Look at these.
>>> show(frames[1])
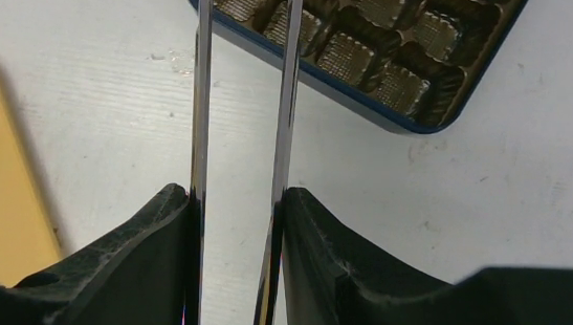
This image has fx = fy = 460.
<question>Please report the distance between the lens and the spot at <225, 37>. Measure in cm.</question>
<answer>about 31.4cm</answer>
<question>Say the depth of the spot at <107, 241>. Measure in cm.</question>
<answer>about 9.2cm</answer>
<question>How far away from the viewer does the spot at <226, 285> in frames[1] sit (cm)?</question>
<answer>about 33.1cm</answer>
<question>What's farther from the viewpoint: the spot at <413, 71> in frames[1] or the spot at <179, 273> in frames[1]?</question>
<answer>the spot at <413, 71> in frames[1]</answer>
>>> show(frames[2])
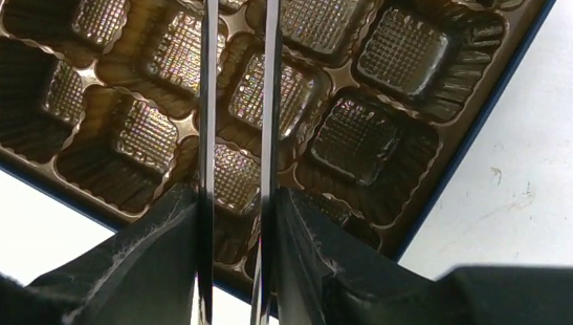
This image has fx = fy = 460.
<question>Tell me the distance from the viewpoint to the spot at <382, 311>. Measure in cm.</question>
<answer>about 4.7cm</answer>
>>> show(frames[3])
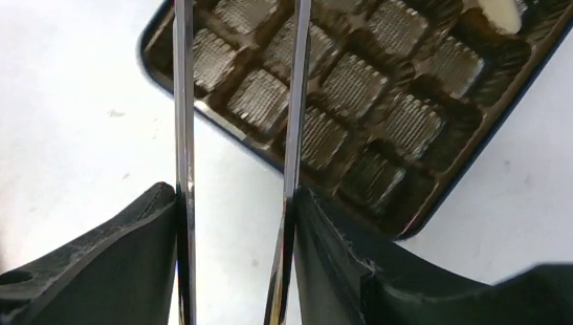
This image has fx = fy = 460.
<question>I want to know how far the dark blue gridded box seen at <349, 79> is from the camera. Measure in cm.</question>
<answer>about 29.2cm</answer>
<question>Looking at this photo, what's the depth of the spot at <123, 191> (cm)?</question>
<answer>about 30.1cm</answer>
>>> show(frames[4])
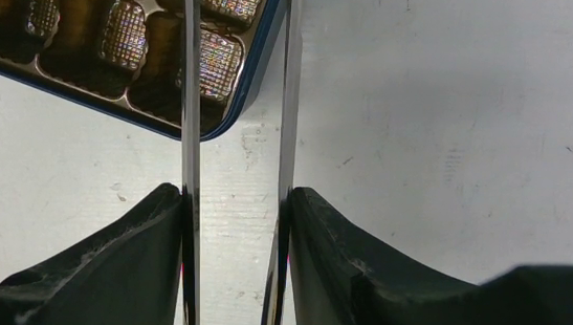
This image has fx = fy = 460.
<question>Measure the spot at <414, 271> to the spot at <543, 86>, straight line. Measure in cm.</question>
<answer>about 18.1cm</answer>
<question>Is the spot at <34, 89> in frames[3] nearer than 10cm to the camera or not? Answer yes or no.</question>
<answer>no</answer>
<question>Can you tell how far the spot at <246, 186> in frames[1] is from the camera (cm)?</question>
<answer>about 32.7cm</answer>
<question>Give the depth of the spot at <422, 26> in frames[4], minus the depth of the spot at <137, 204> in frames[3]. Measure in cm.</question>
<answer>10.1cm</answer>
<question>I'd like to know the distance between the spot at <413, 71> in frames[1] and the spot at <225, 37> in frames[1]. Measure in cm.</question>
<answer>about 13.2cm</answer>
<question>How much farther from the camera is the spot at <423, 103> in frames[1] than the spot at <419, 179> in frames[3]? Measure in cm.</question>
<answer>4.7cm</answer>
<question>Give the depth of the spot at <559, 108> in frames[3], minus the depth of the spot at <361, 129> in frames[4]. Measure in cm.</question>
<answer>6.6cm</answer>
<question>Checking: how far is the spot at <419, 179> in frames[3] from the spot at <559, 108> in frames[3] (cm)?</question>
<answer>about 10.8cm</answer>
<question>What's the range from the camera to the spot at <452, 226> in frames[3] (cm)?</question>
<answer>about 30.4cm</answer>
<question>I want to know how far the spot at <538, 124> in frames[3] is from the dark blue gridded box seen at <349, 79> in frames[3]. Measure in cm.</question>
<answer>about 12.3cm</answer>
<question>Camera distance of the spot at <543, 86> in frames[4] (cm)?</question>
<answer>about 22.3cm</answer>
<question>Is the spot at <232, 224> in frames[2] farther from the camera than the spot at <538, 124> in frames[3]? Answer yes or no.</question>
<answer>no</answer>
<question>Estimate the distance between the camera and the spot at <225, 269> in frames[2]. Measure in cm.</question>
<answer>about 17.6cm</answer>
